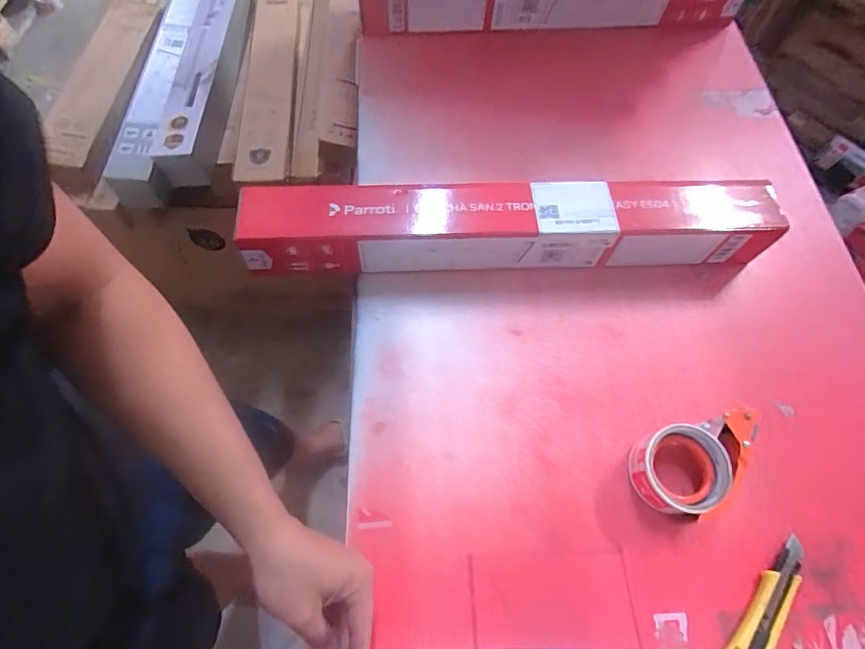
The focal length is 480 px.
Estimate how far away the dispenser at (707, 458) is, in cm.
51.5
